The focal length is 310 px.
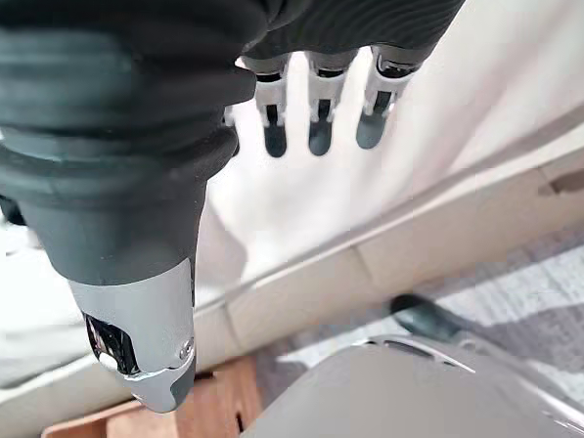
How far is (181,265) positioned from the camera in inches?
2.77

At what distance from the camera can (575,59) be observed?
33.7 centimetres

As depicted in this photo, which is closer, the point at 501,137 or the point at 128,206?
the point at 128,206

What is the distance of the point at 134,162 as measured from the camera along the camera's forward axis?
0.05 m

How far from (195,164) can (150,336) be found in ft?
0.14

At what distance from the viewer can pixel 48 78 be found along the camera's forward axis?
41 millimetres

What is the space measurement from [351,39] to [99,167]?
0.274 ft

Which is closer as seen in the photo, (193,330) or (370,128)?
(193,330)

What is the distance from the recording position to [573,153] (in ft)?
1.17

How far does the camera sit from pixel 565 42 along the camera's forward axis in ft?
1.09

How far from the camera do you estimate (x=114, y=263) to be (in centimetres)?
5.9

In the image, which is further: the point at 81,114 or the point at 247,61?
the point at 247,61

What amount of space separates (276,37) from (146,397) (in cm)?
10.9

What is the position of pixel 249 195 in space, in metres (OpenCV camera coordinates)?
(-0.045, -0.025, 0.328)

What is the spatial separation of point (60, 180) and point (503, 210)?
1.490 ft

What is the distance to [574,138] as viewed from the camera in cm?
35.3

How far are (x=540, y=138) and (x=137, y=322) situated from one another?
0.44m

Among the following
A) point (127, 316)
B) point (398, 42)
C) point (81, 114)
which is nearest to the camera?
point (81, 114)

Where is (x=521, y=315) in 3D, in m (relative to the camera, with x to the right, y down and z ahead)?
(0.396, 0.168, 0.554)

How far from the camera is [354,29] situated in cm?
9.5

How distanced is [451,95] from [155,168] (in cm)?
29.2

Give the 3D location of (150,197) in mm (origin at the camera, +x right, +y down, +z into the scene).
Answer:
(-26, -4, 55)

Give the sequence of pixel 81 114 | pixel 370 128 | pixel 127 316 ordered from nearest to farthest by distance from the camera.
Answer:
pixel 81 114
pixel 127 316
pixel 370 128
